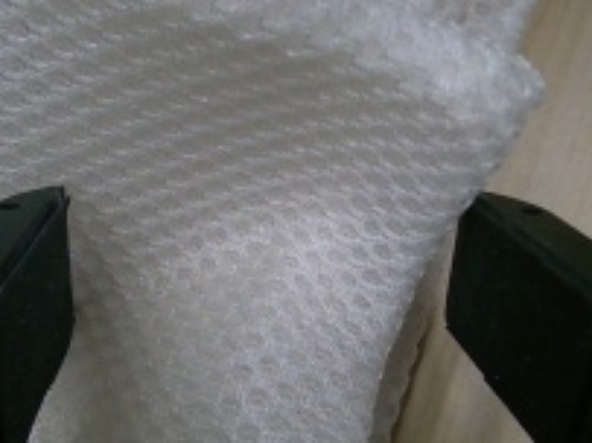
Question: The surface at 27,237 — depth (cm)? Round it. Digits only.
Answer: 7

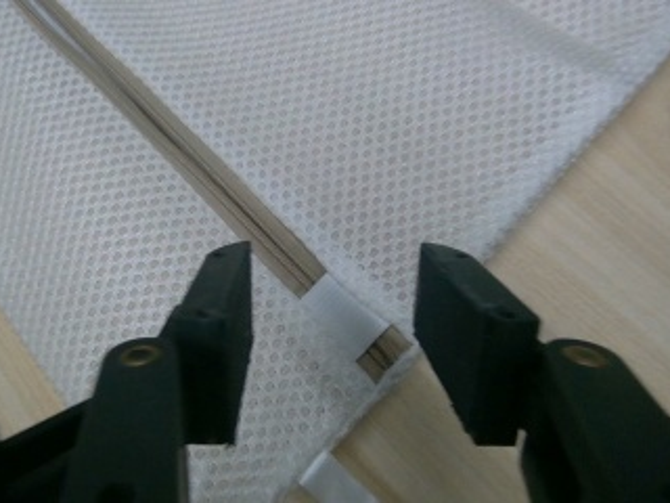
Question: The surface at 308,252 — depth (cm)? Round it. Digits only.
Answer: 14

